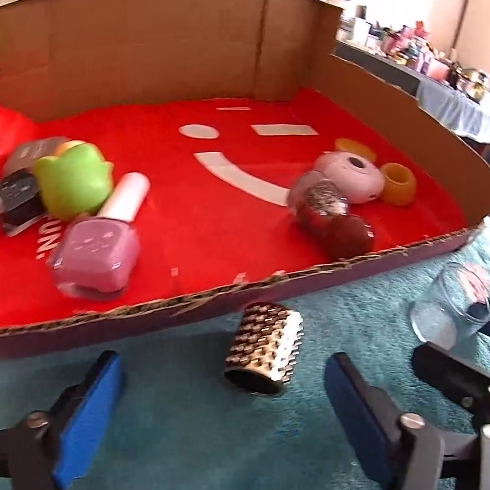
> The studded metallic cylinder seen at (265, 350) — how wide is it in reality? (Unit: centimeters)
Roughly 2.5 centimeters
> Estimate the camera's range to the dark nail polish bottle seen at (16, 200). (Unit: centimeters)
Roughly 14.1 centimeters
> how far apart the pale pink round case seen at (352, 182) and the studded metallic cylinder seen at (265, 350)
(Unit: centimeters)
Roughly 13.6 centimeters
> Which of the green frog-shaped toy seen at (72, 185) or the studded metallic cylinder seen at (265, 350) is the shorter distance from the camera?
The studded metallic cylinder
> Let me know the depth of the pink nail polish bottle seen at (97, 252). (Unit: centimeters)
Roughly 12.3 centimeters
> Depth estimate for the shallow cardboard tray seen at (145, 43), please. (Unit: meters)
Roughly 0.227 meters
